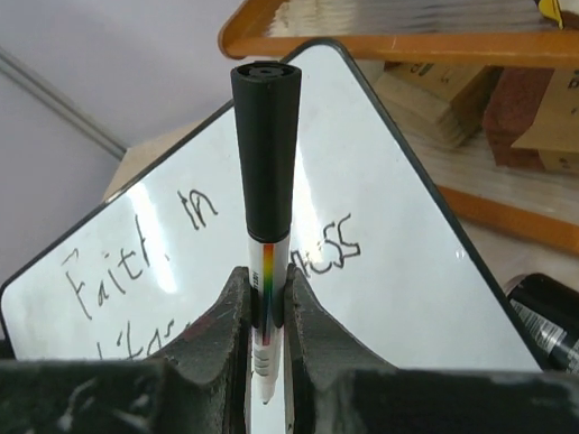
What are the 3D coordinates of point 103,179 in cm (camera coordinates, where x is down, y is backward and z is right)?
(-8.1, -94.7, -40.4)

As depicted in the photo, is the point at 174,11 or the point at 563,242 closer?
the point at 563,242

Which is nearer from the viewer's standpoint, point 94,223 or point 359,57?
point 359,57

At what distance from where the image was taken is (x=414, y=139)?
45.0cm

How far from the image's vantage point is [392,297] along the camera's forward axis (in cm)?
28.5

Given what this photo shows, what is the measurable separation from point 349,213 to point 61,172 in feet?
2.525

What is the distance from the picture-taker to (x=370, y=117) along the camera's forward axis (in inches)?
11.75

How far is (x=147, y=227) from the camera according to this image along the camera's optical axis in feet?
1.229

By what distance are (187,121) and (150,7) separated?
0.786 feet

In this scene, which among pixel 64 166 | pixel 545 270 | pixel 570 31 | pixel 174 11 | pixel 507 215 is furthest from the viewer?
pixel 64 166

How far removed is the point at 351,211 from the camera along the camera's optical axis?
11.79 inches

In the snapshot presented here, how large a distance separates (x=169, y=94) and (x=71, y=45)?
0.184 meters

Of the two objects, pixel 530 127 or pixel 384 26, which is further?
pixel 384 26

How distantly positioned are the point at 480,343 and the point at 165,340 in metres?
0.238

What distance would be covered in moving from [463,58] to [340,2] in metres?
0.199

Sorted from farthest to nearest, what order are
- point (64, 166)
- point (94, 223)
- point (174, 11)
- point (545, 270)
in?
point (64, 166) > point (174, 11) > point (94, 223) > point (545, 270)

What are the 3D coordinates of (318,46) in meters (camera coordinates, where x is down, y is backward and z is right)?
(-0.124, -0.318, 0.021)

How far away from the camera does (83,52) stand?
760 millimetres

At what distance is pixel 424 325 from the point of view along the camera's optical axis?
0.905 ft

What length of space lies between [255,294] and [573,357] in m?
0.211

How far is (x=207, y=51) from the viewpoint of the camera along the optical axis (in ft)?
2.280

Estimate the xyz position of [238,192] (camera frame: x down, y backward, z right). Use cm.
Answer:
(-1.9, -33.8, -3.9)

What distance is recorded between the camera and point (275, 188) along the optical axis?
0.095 m
